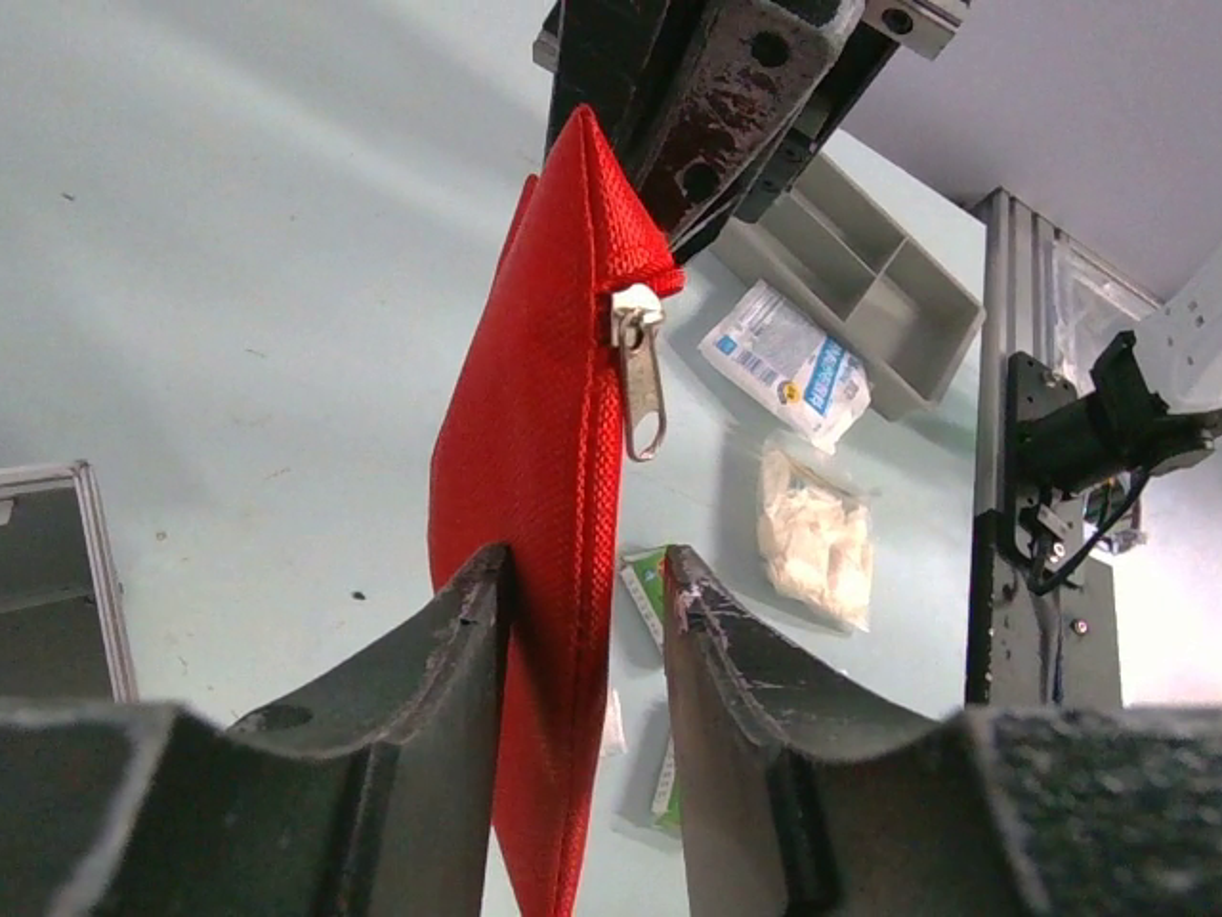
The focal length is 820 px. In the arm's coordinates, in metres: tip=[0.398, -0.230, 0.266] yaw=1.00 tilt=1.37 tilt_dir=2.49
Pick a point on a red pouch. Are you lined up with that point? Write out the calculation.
Red pouch: at (527, 447)
Where the gripper would land if it went straight down: (370, 756)
Error right in the image ≈ -0.016 m (measured parallel to the ground, though from here the point appears right of the landing spot)
Error up in the image ≈ 0.015 m
Image right, in the arm's axes = (cos(yaw), sin(yaw)) = (cos(1.00), sin(1.00)) = (0.540, 0.841)
Image up, in the arm's axes = (-sin(yaw), cos(yaw)) = (-0.841, 0.540)
Move = error right × image right + error up × image up = -0.016 × (0.540, 0.841) + 0.015 × (-0.841, 0.540) = (-0.021, -0.005) m
Target = tip + move = (0.398, -0.230) + (-0.021, -0.005) = (0.377, -0.235) m
Distance to move = √((-0.021)² + (-0.005)²) = 0.022 m
Lined up (within 0.02 m)? 0.022 ≥ 0.02, so no
